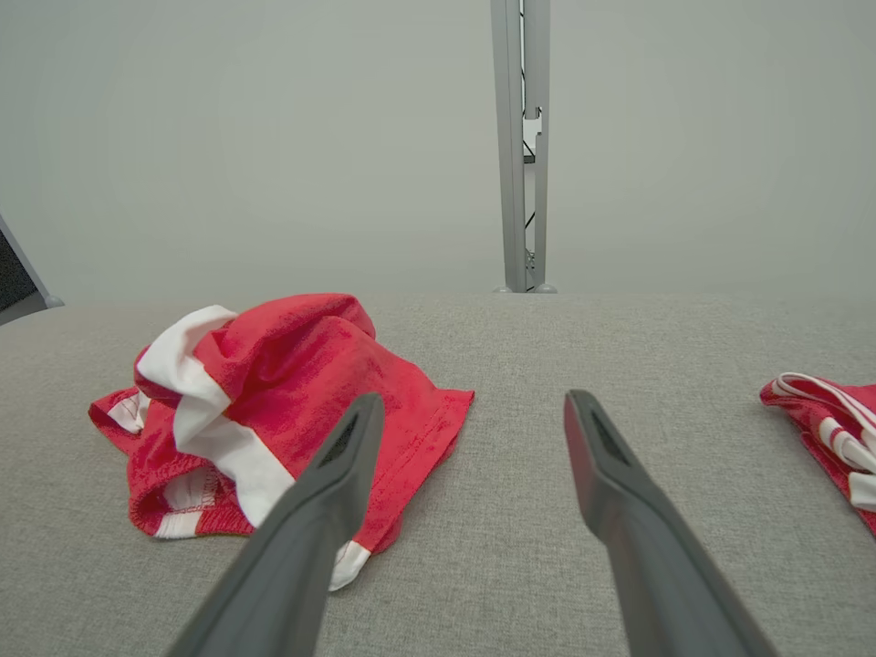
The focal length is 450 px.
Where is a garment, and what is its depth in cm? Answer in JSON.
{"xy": [252, 377], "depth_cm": 21.3}
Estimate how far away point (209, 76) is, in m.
0.67
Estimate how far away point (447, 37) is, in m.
0.60
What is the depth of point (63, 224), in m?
0.84
